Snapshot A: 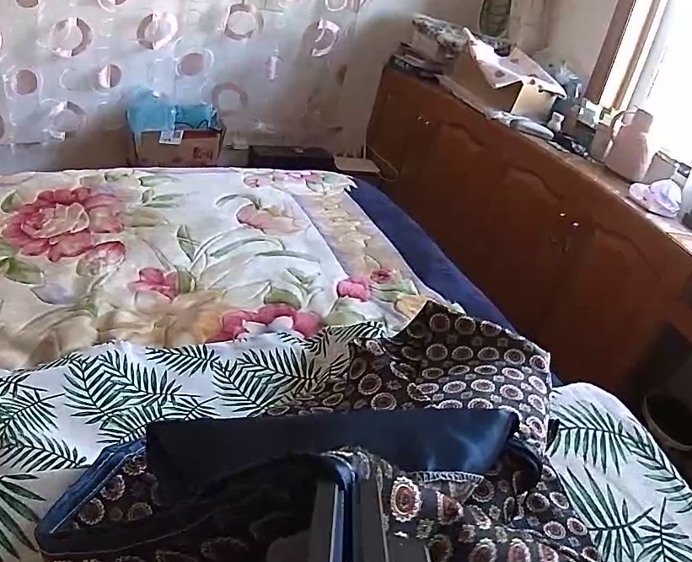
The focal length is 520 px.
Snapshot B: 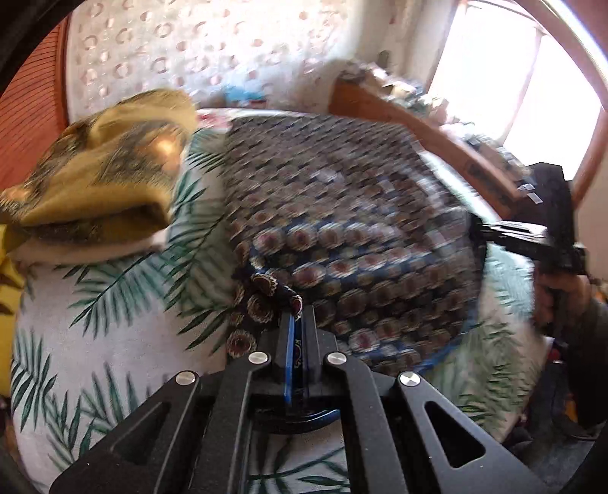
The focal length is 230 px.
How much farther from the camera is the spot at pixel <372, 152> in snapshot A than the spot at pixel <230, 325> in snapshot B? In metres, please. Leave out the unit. 2.10
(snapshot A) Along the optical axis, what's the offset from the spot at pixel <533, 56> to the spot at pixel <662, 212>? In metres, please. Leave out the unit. -0.58
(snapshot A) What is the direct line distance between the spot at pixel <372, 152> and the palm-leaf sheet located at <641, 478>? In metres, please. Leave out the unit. 2.01
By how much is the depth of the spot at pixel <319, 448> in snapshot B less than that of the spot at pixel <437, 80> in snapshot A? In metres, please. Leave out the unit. 1.82
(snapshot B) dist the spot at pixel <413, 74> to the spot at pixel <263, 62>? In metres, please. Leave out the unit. 1.29
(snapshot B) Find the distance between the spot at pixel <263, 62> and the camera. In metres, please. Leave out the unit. 1.43
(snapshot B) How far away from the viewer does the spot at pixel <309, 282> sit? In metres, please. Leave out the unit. 0.13
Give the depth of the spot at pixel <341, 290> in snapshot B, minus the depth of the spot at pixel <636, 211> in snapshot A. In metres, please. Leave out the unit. -1.12
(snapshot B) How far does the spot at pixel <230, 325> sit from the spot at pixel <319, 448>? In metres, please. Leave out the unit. 0.08
